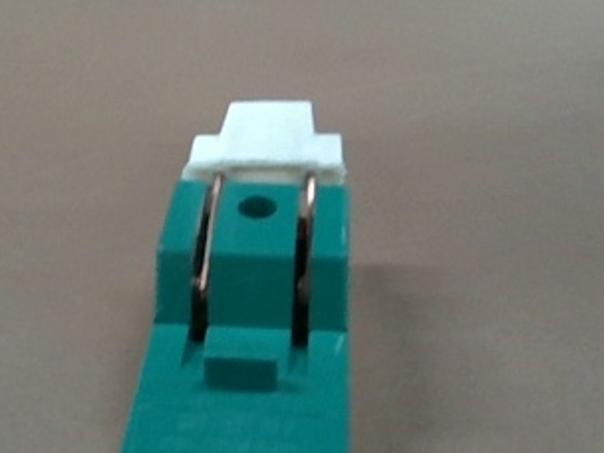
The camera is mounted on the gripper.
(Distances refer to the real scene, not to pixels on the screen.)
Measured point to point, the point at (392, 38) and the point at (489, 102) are 0.069 meters apart.
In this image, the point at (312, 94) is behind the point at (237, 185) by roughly 0.140 meters.
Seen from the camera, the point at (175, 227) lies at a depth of 0.168 meters.
